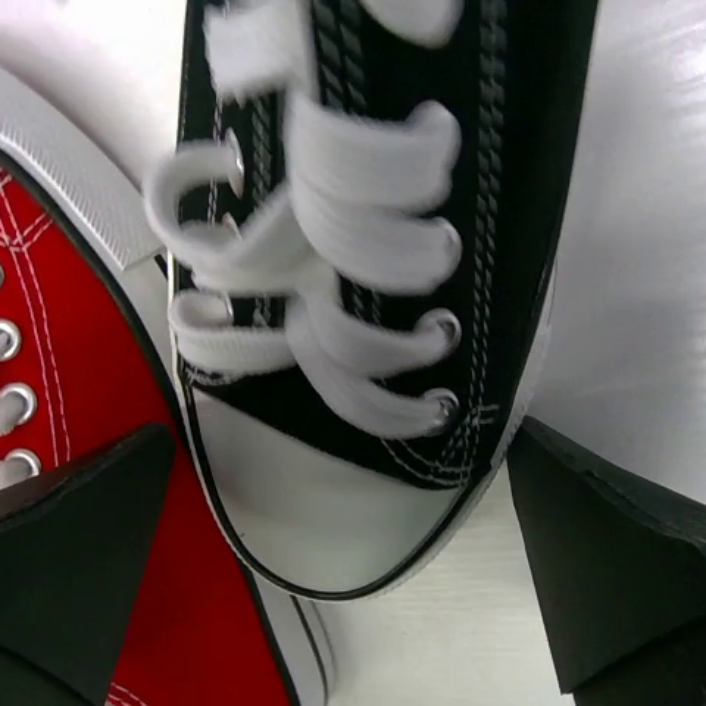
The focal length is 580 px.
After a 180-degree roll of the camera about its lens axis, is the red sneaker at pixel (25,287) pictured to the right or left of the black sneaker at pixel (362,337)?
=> Right.
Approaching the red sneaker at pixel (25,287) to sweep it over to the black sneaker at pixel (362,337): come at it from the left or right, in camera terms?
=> Left.
